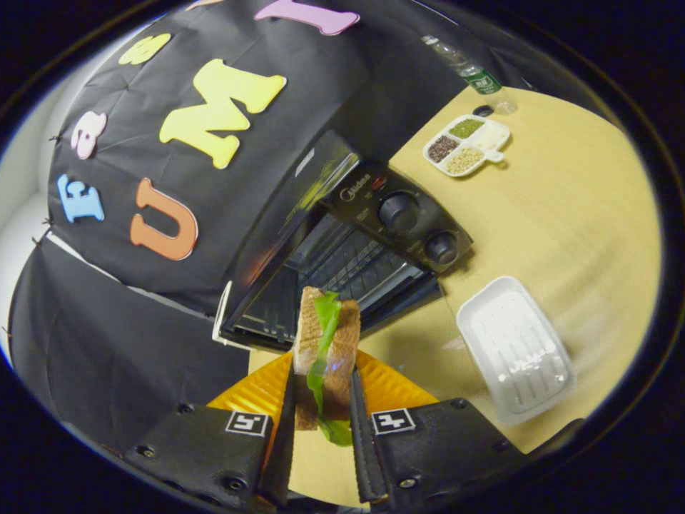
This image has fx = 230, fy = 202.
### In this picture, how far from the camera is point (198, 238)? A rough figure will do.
Roughly 64 centimetres.

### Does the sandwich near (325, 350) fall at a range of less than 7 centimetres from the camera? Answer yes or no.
No.

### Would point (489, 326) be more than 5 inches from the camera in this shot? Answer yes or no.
Yes.

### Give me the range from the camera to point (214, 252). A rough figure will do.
Roughly 68 centimetres.

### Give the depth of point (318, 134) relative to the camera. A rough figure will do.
Roughly 50 centimetres.

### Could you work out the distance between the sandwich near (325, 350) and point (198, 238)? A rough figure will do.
Roughly 72 centimetres.

